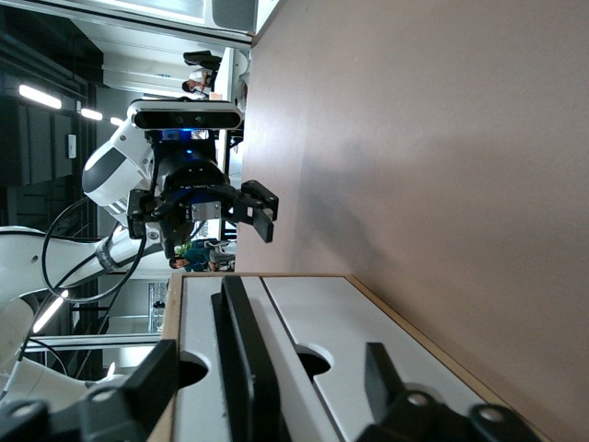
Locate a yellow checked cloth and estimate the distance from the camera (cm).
No yellow checked cloth in view, so I can't say.

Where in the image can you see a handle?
(247,368)

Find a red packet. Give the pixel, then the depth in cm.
I don't see the red packet anywhere in the frame.

